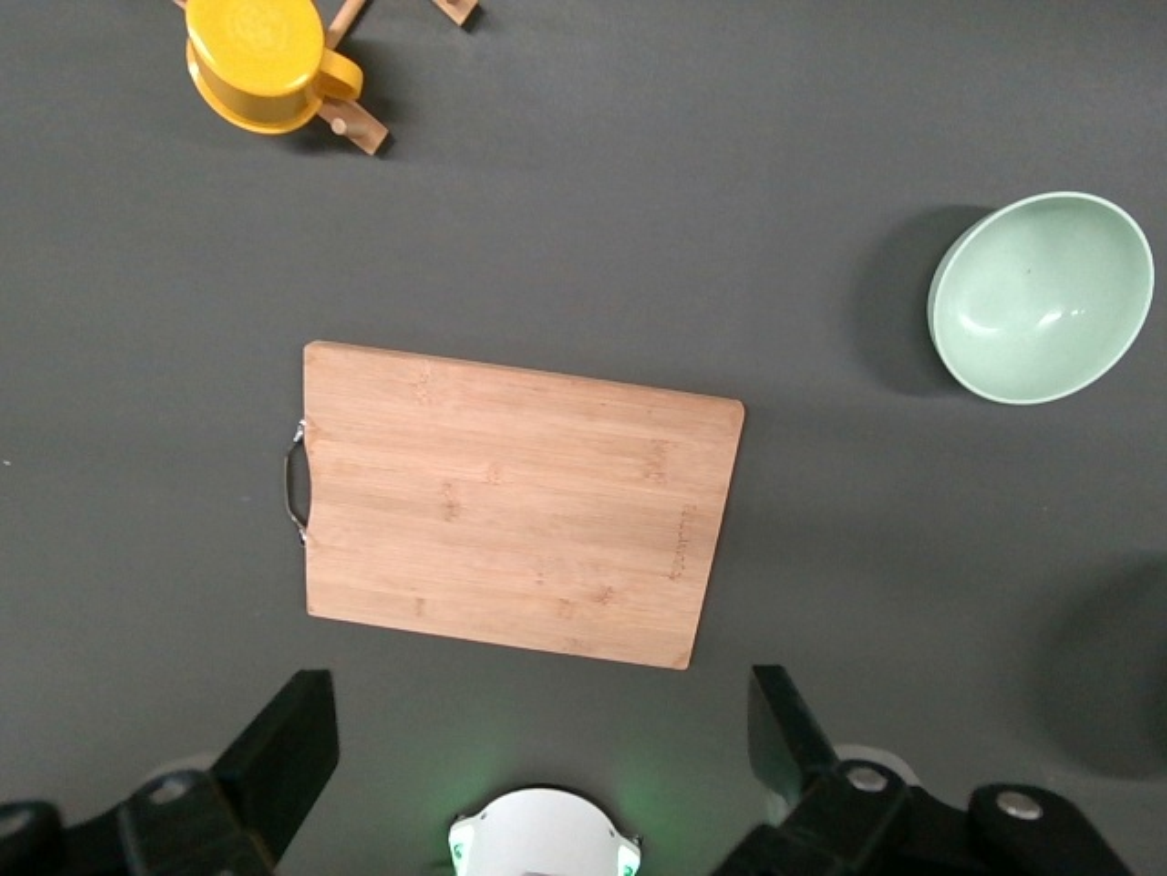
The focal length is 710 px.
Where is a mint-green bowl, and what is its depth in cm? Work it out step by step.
Position in the image: (1040, 300)
Edge pixels: (999, 210), (1086, 384)
Apparent span = √((1086 - 999)² + (384 - 210)²) = 195 px
True span ≈ 13.1 cm
Distance = focal length · true span / apparent span = 710 · 13.1 / 195 = 47.7 cm
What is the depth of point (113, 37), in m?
0.471
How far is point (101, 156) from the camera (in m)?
0.497
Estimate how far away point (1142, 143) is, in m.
0.463
